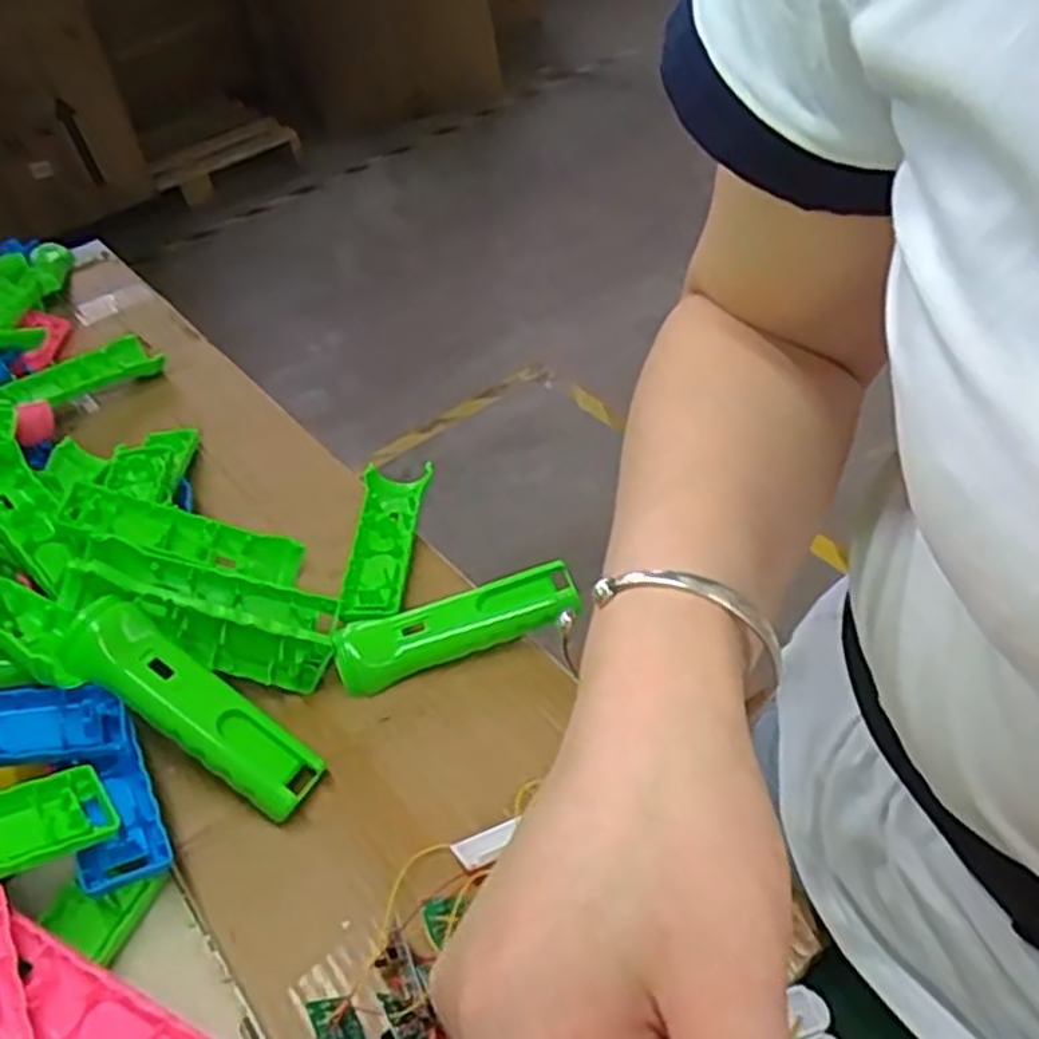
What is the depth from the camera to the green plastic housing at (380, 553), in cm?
64.5
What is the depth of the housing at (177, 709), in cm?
50.1
